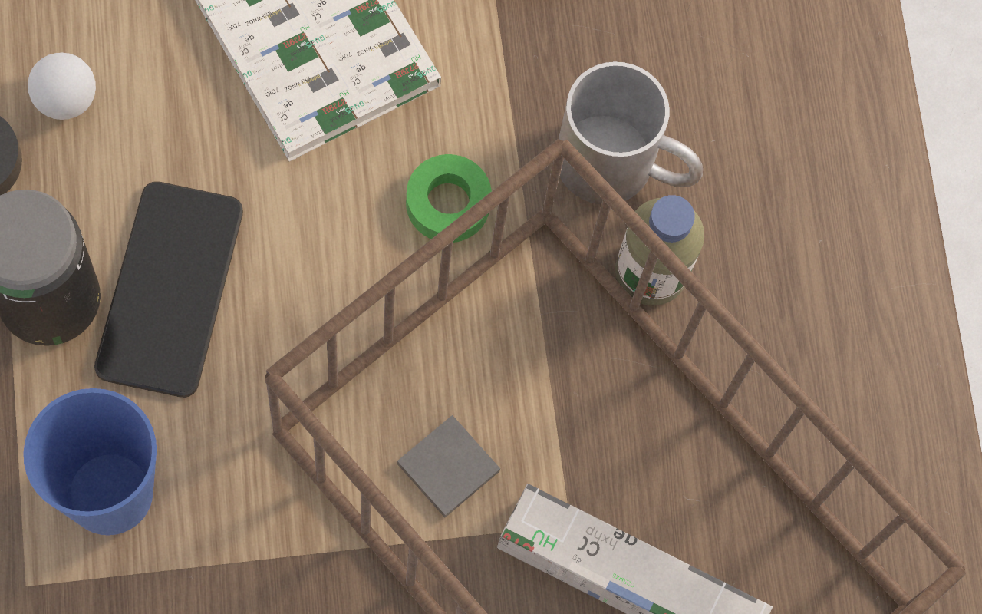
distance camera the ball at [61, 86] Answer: approx. 1.51 meters
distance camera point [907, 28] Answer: approx. 2.57 meters
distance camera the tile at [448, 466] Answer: approx. 1.48 meters
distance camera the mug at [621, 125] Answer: approx. 1.58 meters
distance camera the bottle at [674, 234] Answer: approx. 1.43 meters
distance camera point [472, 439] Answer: approx. 1.48 meters
